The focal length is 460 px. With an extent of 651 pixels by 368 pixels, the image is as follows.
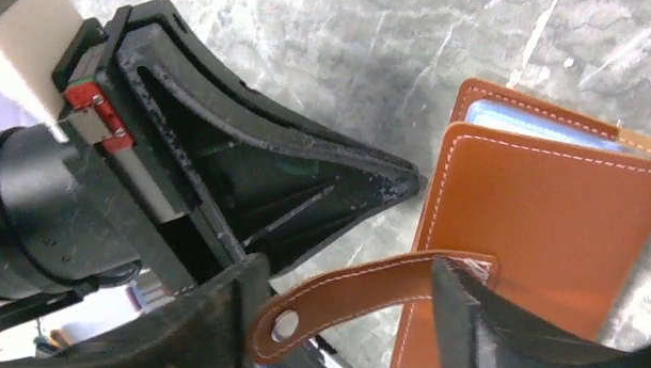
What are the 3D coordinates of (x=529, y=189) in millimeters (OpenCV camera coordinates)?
(64, 2, 140)

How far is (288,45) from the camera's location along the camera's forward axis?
247 millimetres

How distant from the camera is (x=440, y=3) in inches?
7.19

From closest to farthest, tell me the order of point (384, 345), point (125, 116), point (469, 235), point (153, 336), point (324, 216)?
point (153, 336) → point (125, 116) → point (469, 235) → point (324, 216) → point (384, 345)

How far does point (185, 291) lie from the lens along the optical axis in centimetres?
16.5

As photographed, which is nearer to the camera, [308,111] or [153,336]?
[153,336]

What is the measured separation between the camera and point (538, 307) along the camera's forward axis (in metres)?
0.15

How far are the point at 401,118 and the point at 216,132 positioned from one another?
88 mm

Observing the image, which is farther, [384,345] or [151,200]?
[384,345]

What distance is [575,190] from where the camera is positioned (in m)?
0.14

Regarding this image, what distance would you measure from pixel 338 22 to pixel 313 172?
0.269 ft

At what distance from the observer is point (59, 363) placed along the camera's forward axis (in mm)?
64

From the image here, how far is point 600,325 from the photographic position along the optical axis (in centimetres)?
15.3

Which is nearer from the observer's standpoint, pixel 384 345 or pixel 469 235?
pixel 469 235

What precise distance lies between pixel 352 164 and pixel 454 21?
0.07 metres

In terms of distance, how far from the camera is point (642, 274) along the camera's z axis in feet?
0.49

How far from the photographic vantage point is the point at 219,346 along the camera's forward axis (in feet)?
0.34

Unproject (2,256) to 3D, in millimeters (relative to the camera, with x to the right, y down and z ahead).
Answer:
(-103, 24, 157)

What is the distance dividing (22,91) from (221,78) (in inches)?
2.53

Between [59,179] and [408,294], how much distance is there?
11.6 centimetres

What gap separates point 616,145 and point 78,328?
68.0cm

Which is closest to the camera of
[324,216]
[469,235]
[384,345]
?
[469,235]

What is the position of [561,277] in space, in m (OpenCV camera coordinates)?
(0.080, 0.032, 0.148)
